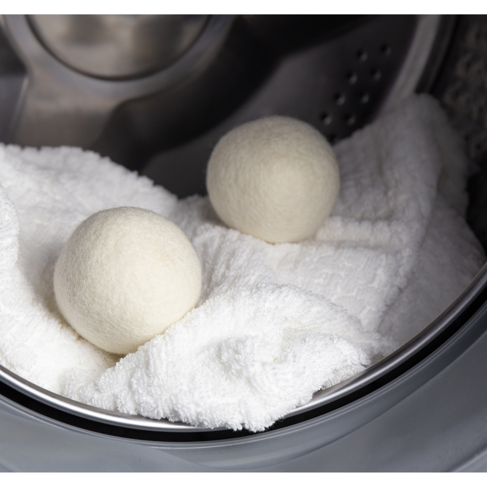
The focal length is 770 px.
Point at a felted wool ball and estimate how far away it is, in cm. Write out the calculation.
Location: (126, 277)
Edge pixels: (64, 315), (188, 241)
Size in the image = √((188 − 64)² + (315 − 241)²) = 144 px
Actual size ≈ 6.9 cm
Depth = focal length × actual size / size in the image = 770 × 6.9 / 144 = 36.9 cm
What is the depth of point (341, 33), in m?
0.52
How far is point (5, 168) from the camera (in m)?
0.44
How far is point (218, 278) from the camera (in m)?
0.42
